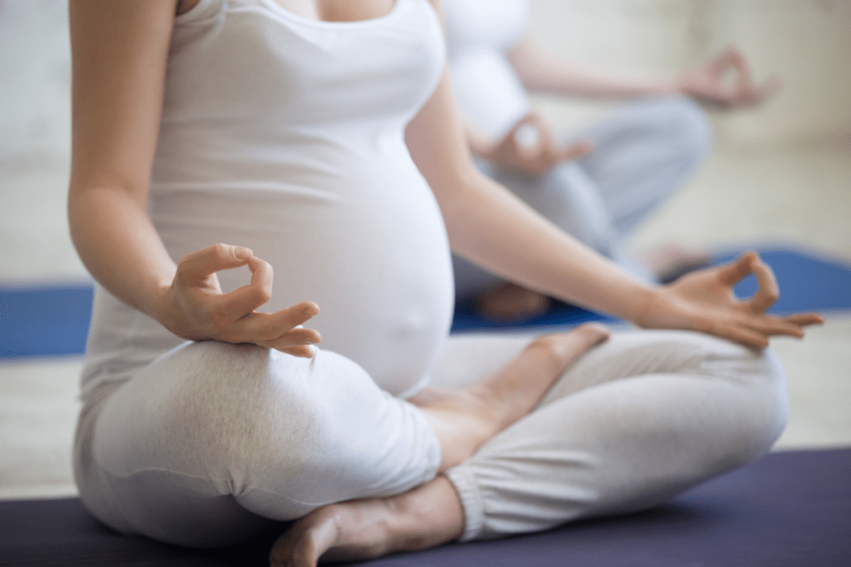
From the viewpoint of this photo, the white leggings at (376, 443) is 1.10 m away.
